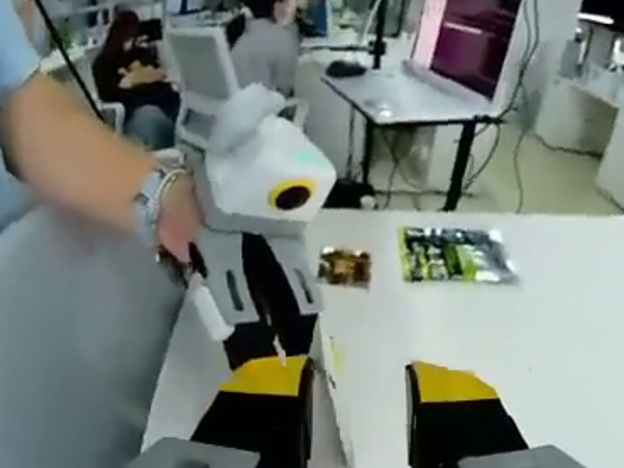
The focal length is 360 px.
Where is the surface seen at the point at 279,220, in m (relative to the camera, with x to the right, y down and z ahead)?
(-0.021, -0.008, 0.229)

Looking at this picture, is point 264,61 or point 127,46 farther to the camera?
point 127,46

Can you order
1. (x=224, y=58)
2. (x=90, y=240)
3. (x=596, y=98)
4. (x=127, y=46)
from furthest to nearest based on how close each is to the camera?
(x=596, y=98) > (x=127, y=46) > (x=224, y=58) > (x=90, y=240)

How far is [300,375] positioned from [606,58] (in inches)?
222.42

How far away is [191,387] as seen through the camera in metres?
0.29

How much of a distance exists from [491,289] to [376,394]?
20.8 centimetres

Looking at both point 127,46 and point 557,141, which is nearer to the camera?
point 127,46

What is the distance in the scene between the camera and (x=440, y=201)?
198.0 cm

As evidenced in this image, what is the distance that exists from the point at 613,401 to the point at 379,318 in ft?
0.92

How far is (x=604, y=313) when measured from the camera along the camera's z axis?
0.34 metres

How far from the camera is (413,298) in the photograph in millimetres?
392

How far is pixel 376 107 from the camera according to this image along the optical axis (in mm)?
587

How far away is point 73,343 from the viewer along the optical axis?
0.841ft

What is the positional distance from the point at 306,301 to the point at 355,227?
0.29 metres

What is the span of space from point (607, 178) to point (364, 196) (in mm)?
2099

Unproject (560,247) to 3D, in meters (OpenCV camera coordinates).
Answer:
(0.387, 0.030, 0.466)

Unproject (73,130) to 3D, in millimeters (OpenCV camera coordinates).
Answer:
(-212, -82, 253)

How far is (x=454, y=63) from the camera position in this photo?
660 mm

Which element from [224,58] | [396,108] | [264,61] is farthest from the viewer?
[264,61]

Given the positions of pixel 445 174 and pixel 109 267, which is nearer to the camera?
pixel 109 267

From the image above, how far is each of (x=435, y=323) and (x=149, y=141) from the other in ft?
5.44

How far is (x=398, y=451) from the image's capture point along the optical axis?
0.807 ft

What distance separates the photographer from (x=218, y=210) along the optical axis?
20.5 cm
